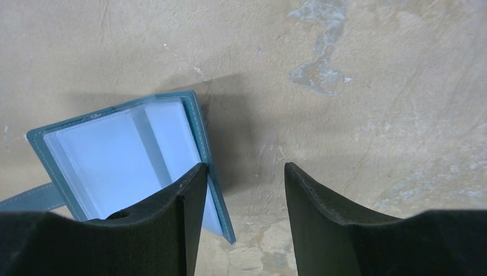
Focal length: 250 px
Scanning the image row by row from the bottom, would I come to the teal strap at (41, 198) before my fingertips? yes
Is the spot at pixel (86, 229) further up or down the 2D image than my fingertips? down
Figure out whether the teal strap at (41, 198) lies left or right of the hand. left
